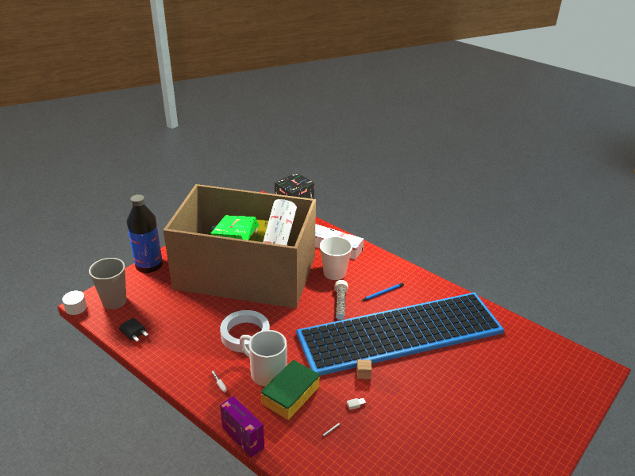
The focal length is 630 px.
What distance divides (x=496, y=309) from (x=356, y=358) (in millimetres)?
373

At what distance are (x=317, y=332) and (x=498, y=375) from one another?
38.3 centimetres

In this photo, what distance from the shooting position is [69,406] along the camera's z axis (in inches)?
90.14

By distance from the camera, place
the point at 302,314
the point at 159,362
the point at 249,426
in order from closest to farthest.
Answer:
1. the point at 249,426
2. the point at 159,362
3. the point at 302,314

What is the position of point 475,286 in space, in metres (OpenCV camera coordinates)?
(0.725, 0.223, 2.878)

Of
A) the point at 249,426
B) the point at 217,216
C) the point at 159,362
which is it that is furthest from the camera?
the point at 217,216

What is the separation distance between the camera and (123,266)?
1390 mm

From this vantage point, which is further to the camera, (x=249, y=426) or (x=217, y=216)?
(x=217, y=216)

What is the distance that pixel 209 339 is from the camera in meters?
1.344

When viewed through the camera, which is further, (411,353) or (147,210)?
(147,210)

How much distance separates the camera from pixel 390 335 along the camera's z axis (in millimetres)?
1340

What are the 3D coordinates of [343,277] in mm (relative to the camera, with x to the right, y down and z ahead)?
(62, 95, 1518)

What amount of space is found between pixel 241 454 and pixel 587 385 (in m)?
0.698

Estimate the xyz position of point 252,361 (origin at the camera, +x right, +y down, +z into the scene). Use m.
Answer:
(-0.126, 0.240, 1.221)

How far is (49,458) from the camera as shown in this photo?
6.931 ft

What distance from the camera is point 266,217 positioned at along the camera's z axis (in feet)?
5.057

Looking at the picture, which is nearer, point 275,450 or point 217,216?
point 275,450

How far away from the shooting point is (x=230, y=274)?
141.0 centimetres

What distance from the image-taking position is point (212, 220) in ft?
5.189

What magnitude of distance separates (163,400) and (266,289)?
112.4 centimetres

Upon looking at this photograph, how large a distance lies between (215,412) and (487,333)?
598 millimetres

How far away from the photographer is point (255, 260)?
54.00 inches

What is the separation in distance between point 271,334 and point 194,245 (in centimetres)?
28.1
